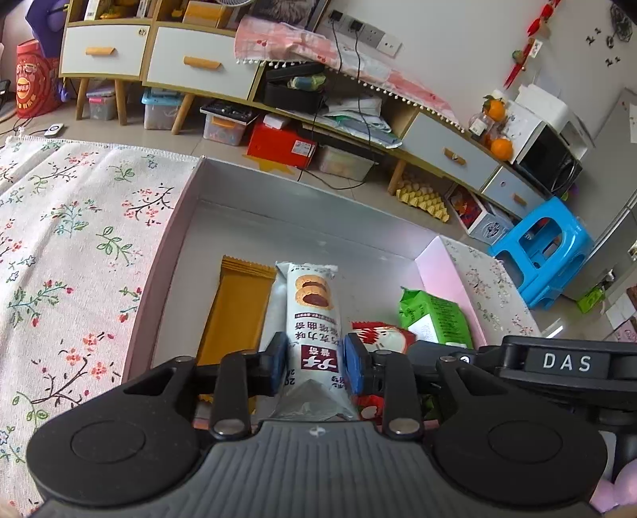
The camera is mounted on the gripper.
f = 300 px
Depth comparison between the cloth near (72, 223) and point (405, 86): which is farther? The more distant is point (405, 86).
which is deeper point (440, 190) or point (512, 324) Point (440, 190), by depth.
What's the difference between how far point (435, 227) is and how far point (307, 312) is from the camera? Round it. Point (435, 227) sits 101cm further back.
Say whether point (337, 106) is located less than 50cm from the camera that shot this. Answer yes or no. No
